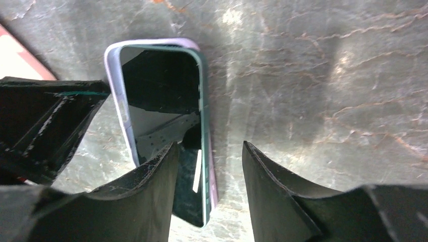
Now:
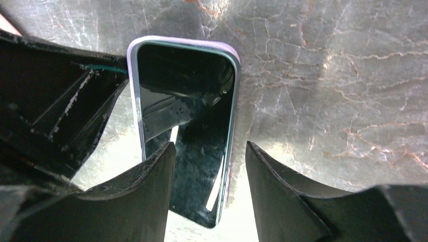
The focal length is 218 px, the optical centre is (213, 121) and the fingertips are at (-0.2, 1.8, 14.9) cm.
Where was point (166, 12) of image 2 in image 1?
[140, 15]
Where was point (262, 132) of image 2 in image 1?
[241, 123]
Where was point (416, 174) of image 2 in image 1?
[402, 157]
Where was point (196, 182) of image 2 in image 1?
[182, 180]
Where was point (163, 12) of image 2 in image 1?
[138, 15]
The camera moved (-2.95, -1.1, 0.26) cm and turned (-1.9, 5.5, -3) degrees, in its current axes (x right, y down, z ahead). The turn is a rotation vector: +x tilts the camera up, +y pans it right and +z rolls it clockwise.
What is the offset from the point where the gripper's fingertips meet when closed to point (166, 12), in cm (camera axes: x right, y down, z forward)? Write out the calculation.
In image 1: (140, 15)
Lens distortion: small
Without the rotation = (140, 15) rotated by (1.9, -5.5, 3) degrees = (121, -3)
Shift in x = 121 - 166 = -45 px
Pixels from centre = 121 - 213 = -92 px
Depth = (focal length * move right - pixels from centre * move ahead) / shift = (218 * (-2.95) - (-92) * 0.26) / (-45) = (-643.1 - (-23.92)) / (-45) = -619.18 / (-45) = 13.8 cm
Right of the camera = (x - centre x) * depth / focal length = (166 - 213) * 13.8 / 218 = -3.0 cm
Down from the camera = (y - centre y) * depth / focal length = (12 - 121) * 13.8 / 218 = -6.9 cm
From the fingertips = (right, down, depth) - fingertips = (-3.0, -6.9, 13.8) - (-0.2, 1.8, 14.9) = (-2.8, -8.7, -1.1) cm
Between the fingers? no
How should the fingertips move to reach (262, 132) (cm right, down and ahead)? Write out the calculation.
In image 1: (241, 123)
Lens distortion: small
Without the rotation = (241, 123) rotated by (1.9, -5.5, 3) degrees = (220, 117)
Shift in x = 220 - 262 = -42 px
Pixels from centre = 220 - 213 = 7 px
Depth = (focal length * move right - pixels from centre * move ahead) / shift = (218 * (-2.95) - 7 * 0.26) / (-42) = (-643.1 - 1.82) / (-42) = -644.92 / (-42) = 15.4 cm
Right of the camera = (x - centre x) * depth / focal length = (262 - 213) * 15.4 / 218 = 3.5 cm
Down from the camera = (y - centre y) * depth / focal length = (132 - 121) * 15.4 / 218 = 0.8 cm
From the fingertips = (right, down, depth) - fingertips = (3.5, 0.8, 15.4) - (-0.2, 1.8, 14.9) = (3.7, -1.0, 0.5) cm
Between the fingers? maybe
